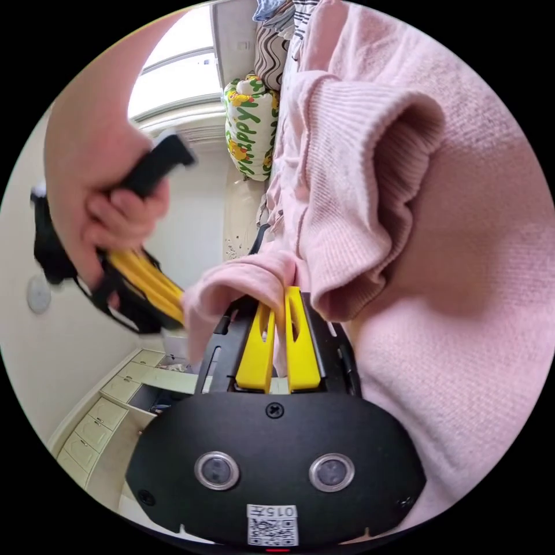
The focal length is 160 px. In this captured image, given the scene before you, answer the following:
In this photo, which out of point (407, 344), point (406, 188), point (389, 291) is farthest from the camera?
point (389, 291)

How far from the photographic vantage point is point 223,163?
2.493m

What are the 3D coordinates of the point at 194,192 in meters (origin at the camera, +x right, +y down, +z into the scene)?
(-1.678, -1.794, 2.623)

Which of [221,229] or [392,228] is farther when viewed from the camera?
[221,229]

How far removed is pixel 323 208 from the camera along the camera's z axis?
187 mm

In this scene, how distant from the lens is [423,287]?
10.6 cm

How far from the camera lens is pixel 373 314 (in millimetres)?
157

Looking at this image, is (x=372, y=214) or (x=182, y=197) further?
(x=182, y=197)

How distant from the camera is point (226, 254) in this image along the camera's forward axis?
295.8 cm

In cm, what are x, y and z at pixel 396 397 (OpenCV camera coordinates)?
(9.4, 9.1, 9.0)

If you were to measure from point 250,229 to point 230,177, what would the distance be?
3.648 ft

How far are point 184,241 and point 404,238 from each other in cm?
347.9

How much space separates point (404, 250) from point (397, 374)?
10.5cm

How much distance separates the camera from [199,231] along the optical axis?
281.2 centimetres

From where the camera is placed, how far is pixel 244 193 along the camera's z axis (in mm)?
2684

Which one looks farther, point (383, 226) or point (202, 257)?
point (202, 257)

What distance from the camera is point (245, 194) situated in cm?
269.1

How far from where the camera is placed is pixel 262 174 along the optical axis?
205.9cm

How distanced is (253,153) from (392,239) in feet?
7.467

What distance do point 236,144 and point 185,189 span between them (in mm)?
1706

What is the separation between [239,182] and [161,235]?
1.925 m

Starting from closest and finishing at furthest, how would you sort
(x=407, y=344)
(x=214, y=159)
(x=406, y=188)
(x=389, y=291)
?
(x=406, y=188)
(x=407, y=344)
(x=389, y=291)
(x=214, y=159)

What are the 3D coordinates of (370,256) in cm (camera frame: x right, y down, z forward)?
(7.6, -2.3, 12.4)
